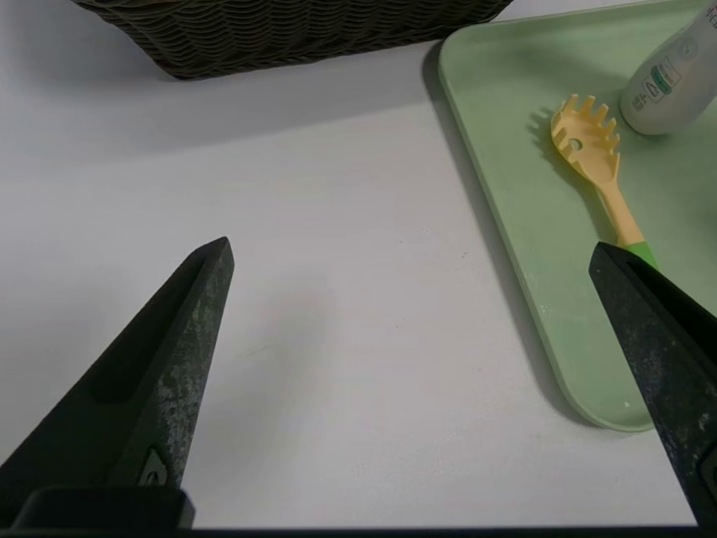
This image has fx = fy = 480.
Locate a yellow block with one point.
not in the image
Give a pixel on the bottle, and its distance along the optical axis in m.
<688, 68>, 0.260 m
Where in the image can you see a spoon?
<594, 164>
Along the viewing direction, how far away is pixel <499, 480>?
approximately 0.234 m
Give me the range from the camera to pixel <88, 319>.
approximately 0.251 m
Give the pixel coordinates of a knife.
no knife visible
